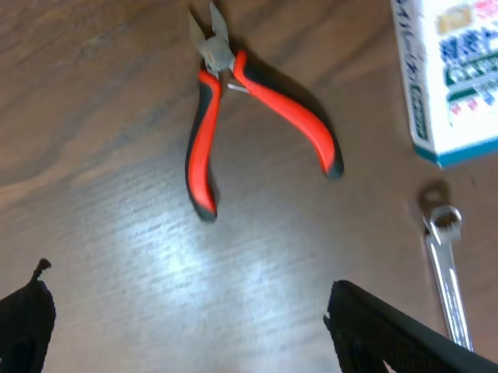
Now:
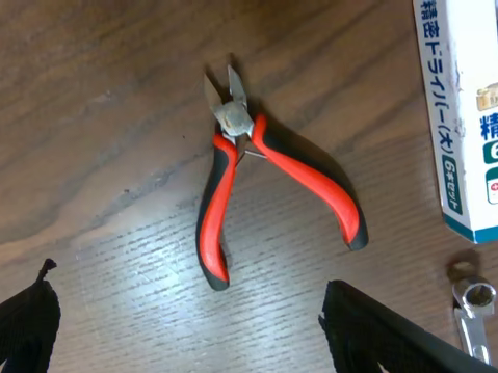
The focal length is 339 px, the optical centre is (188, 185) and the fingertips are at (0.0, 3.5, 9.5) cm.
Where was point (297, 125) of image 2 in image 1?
[277, 61]
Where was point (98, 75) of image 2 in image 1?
[91, 17]
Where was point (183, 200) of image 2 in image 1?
[173, 138]
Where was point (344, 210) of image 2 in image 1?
[321, 141]
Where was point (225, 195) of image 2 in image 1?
[210, 129]
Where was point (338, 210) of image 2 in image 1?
[316, 141]
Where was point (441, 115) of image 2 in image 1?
[407, 45]
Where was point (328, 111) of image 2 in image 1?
[304, 47]
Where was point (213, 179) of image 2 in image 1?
[199, 114]
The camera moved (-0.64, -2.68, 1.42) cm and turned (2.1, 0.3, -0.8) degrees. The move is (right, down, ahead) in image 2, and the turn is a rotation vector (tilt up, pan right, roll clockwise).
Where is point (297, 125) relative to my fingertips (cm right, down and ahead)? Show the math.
Match in image 1: (277, 61)
Lens distortion: small
With the camera's turn undone = (277, 61) rotated by (-2.1, -0.3, 0.8) degrees = (276, 76)
Parallax in y = 76 - 125 = -49 px
Pixels from centre = 76 - 185 = -109 px
Depth = (focal length · move down - pixels from centre · move ahead) / parallax = (339 · (-2.68) - (-109) · 1.42) / (-49) = (-908.52 - (-154.78)) / (-49) = -753.74 / (-49) = 15.4 cm
Right of the camera = (x - centre x) · depth / focal length = (297 - 188) · 15.4 / 339 = 5.0 cm
Down from the camera = (y - centre y) · depth / focal length = (125 - 185) · 15.4 / 339 = -2.7 cm
Offset = (right, down, depth) - fingertips = (5.0, -2.7, 15.4) - (0.0, 3.5, 9.5) = (5.0, -6.2, 5.9) cm
Between the fingers? no
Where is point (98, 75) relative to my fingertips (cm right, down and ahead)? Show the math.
Match in image 1: (91, 17)
Lens distortion: small
With the camera's turn undone = (91, 17) rotated by (-2.1, -0.3, 0.8) degrees = (93, 31)
Parallax in y = 31 - 75 = -44 px
Pixels from centre = 31 - 185 = -154 px
Depth = (focal length · move down - pixels from centre · move ahead) / parallax = (339 · (-2.68) - (-154) · 1.42) / (-44) = (-908.52 - (-218.68)) / (-44) = -689.84 / (-44) = 15.7 cm
Right of the camera = (x - centre x) · depth / focal length = (98 - 188) · 15.7 / 339 = -4.2 cm
Down from the camera = (y - centre y) · depth / focal length = (75 - 185) · 15.7 / 339 = -5.1 cm
Offset = (right, down, depth) - fingertips = (-4.2, -5.1, 15.7) - (0.0, 3.5, 9.5) = (-4.2, -8.6, 6.2) cm
Between the fingers? no
